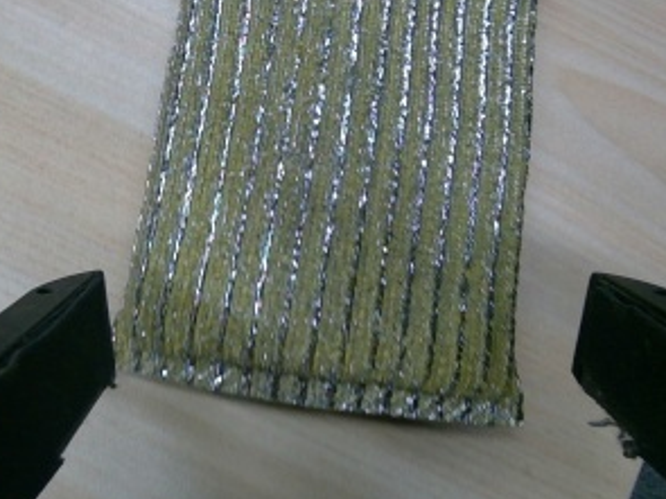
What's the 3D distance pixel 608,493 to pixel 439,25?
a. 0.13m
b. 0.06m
a. 0.13m

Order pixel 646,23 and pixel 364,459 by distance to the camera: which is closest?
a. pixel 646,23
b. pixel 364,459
b. pixel 364,459

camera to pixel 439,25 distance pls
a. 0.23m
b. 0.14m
b. 0.14m

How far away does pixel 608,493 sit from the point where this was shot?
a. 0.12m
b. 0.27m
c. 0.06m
a. 0.12m

